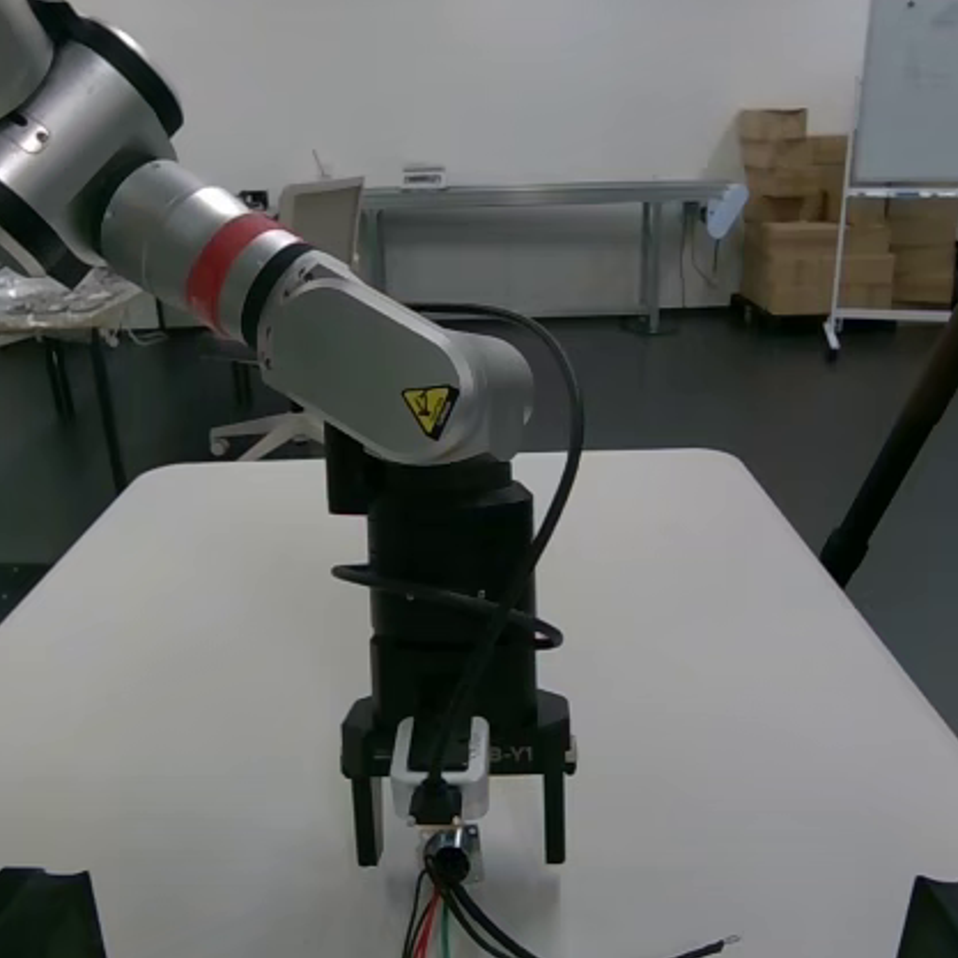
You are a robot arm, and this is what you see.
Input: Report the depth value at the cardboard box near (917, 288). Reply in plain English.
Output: 4988 millimetres or so.
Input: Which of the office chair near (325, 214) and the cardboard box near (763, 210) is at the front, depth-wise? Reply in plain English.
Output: The office chair is nearer the lens.
